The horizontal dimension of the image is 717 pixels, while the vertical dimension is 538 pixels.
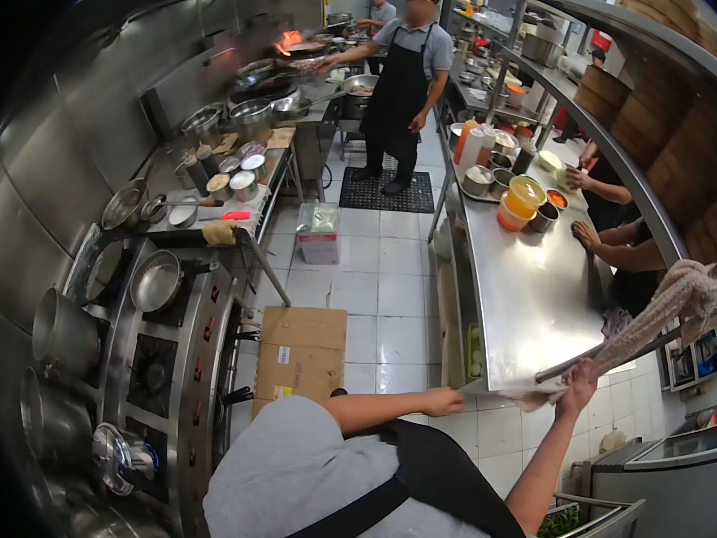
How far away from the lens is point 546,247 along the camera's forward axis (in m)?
0.828

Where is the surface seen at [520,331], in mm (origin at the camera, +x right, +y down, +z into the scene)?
(466, 177, 678)

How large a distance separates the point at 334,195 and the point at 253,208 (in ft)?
3.471

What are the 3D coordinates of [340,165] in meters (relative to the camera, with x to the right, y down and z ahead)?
(-0.158, -0.828, 2.099)

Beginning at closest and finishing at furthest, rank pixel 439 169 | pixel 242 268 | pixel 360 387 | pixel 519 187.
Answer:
pixel 519 187 < pixel 360 387 < pixel 242 268 < pixel 439 169

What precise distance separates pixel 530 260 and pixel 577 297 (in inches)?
8.61

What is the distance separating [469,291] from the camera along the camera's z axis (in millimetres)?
1047

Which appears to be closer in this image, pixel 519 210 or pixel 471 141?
pixel 519 210

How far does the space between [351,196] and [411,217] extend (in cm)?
47.6

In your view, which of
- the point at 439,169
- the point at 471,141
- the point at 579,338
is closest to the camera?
the point at 579,338

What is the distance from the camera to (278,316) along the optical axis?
158.1cm

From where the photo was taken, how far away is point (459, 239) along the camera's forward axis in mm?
1201

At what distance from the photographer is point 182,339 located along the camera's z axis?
31.74 inches

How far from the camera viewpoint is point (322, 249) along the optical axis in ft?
5.083

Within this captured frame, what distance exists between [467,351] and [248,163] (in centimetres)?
116.5

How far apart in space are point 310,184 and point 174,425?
5.306ft

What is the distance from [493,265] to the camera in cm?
80.6

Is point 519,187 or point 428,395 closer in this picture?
point 428,395

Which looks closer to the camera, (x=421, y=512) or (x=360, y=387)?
(x=421, y=512)

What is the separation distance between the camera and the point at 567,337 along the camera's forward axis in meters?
0.644

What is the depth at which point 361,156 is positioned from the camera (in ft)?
7.130

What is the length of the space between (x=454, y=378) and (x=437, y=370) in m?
0.444

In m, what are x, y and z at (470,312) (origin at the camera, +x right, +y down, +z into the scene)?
(0.445, 0.172, 1.018)
